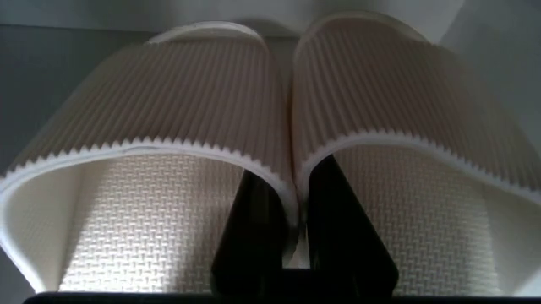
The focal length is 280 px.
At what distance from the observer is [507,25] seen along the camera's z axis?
185 millimetres

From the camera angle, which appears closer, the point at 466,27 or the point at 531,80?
the point at 531,80

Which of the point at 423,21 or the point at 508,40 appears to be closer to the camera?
the point at 508,40

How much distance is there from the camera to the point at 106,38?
0.263 metres

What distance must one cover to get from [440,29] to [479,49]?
0.188 feet

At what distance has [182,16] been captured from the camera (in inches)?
10.20

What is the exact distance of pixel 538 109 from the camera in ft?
0.508

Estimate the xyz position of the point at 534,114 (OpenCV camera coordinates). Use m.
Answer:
(0.152, -0.021, 0.156)

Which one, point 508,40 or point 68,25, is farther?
point 68,25

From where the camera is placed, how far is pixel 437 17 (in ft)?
0.810

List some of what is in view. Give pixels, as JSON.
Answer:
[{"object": "cream slippers", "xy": [211, 100]}]

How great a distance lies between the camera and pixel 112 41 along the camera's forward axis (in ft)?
0.854

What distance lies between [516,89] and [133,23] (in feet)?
1.029

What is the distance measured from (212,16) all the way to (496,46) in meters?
0.228

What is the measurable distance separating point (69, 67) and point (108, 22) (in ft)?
0.205

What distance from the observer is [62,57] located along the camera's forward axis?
0.244 meters

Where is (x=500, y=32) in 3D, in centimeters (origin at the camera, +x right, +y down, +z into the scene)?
(16.1, -8.2, 19.1)

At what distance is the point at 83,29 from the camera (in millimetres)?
271
